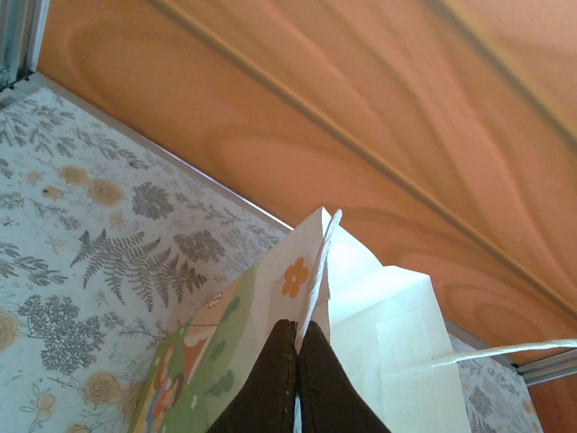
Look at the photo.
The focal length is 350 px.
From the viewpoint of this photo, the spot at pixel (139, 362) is 14.0 in away.
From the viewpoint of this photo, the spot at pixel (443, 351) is 8.7 in away.
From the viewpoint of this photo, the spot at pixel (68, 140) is 17.8 in away.
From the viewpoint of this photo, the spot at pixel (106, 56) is 19.1 in away.
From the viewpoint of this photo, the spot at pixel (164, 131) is 21.8 in away.
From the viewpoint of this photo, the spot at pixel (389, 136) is 20.5 in away.
